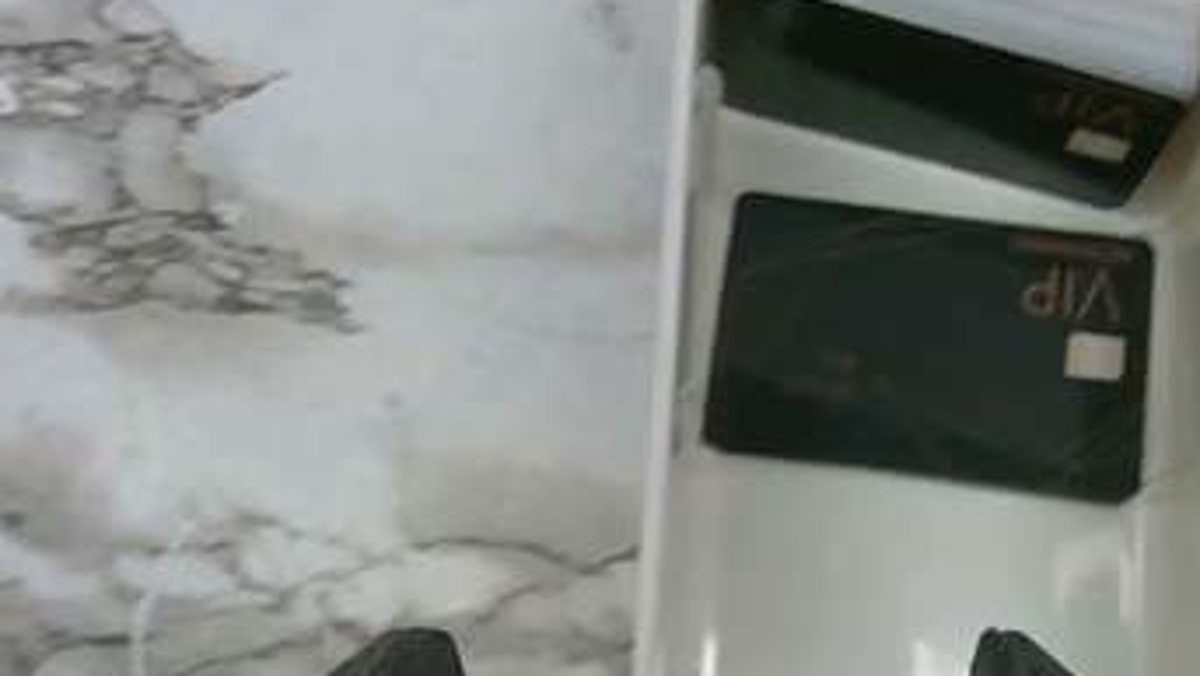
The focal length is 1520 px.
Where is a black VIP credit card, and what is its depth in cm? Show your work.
Position in the image: (925, 338)
Edges: (720, 321), (1147, 374)
Apparent span = sqrt((1147 - 720)^2 + (374 - 321)^2) = 430 px
Real span ≈ 8.7 cm
Depth = focal length * real span / apparent span = 1520 * 8.7 / 430 = 30.8 cm
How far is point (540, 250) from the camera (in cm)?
31.2
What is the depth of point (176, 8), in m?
0.320
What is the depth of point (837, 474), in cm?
30.5
